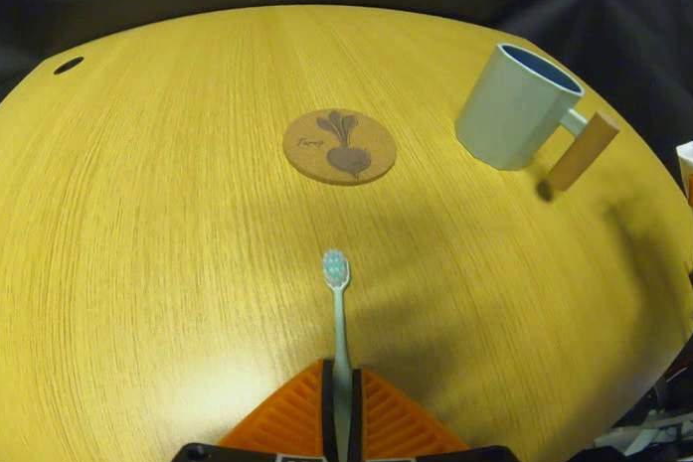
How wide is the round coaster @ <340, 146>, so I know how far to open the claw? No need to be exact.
79 mm

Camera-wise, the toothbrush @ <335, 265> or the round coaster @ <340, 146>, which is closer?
the toothbrush

